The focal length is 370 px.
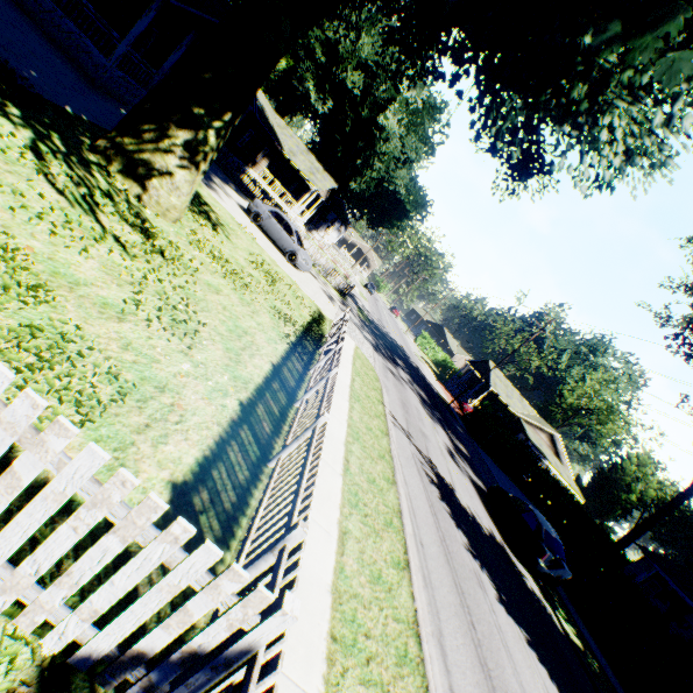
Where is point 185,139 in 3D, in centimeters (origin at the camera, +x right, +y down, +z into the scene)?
(-429, -553, 1005)

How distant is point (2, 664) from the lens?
2397 millimetres

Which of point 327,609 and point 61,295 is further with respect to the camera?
point 61,295

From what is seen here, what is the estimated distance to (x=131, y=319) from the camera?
6.01 metres

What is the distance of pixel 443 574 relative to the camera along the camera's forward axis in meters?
8.32

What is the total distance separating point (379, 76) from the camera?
38644 millimetres

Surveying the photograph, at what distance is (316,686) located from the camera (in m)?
3.84

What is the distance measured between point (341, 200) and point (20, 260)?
52.9 metres

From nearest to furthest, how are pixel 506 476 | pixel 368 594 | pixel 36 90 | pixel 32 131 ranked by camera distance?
pixel 368 594, pixel 32 131, pixel 36 90, pixel 506 476

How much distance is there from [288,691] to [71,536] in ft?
8.95

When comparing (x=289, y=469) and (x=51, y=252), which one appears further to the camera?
(x=51, y=252)

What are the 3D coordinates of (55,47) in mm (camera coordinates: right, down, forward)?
(-11201, -11517, 14597)

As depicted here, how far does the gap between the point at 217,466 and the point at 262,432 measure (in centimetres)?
154

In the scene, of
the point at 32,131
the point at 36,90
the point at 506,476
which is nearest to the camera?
the point at 32,131

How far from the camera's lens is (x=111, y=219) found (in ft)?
26.1

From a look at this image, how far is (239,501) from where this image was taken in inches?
197

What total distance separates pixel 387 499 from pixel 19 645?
6990 mm

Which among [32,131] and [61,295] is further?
[32,131]

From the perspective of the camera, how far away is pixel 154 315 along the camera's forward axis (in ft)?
21.8

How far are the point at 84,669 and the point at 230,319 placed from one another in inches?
283

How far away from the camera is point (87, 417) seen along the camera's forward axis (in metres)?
4.14

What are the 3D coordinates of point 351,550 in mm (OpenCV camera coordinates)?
(77, 3300, 6025)

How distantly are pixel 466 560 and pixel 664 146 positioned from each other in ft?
35.3
